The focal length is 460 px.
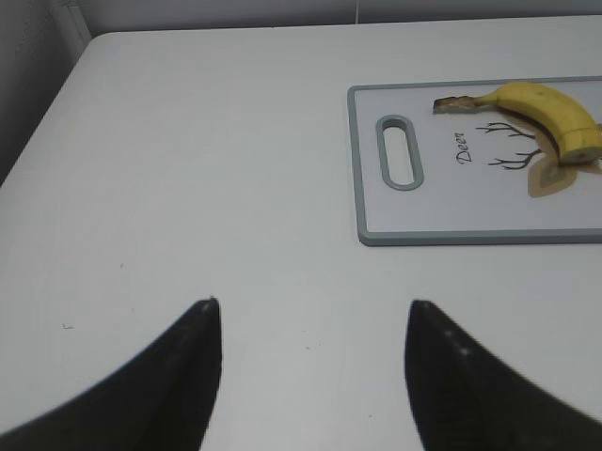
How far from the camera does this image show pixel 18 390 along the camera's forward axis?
338 mm

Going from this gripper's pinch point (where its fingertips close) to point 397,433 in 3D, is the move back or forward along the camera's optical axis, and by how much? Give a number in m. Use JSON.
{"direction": "forward", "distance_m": 0.185}

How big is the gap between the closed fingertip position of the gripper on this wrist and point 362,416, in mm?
223

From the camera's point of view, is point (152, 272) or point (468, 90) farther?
point (468, 90)

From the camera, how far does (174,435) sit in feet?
0.271

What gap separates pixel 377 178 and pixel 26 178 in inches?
14.31

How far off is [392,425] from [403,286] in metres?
0.109

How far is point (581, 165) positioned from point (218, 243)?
352 mm

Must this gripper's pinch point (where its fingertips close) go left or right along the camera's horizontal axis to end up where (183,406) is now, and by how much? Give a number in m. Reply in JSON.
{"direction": "left", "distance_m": 0.025}

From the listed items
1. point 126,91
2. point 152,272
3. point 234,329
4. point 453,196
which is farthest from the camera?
point 126,91

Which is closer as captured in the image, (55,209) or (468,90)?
(55,209)

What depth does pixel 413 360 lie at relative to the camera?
11.2 cm

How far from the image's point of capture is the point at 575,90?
1.718 ft

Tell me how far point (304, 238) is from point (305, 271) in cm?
3.5

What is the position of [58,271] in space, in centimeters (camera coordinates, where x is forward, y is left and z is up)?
(40.6, 21.3, -5.2)

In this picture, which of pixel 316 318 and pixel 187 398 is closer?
pixel 187 398

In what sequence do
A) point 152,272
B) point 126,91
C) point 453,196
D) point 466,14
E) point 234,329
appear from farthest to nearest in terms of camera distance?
point 466,14, point 126,91, point 453,196, point 152,272, point 234,329

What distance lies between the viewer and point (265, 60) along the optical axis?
0.609 metres

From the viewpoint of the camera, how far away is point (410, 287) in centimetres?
37.6

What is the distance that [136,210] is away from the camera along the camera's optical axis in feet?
1.468

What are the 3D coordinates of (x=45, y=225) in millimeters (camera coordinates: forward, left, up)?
(442, 245, -14)

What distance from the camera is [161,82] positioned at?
1.933 feet

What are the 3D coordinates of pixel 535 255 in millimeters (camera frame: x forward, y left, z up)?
(390, -195, -37)

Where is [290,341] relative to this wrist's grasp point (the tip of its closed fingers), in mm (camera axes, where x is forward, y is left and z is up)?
(231, 12, -66)

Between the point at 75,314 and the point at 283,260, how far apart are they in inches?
6.82

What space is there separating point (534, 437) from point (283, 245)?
1.146 ft

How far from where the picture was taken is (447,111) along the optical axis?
0.509 metres
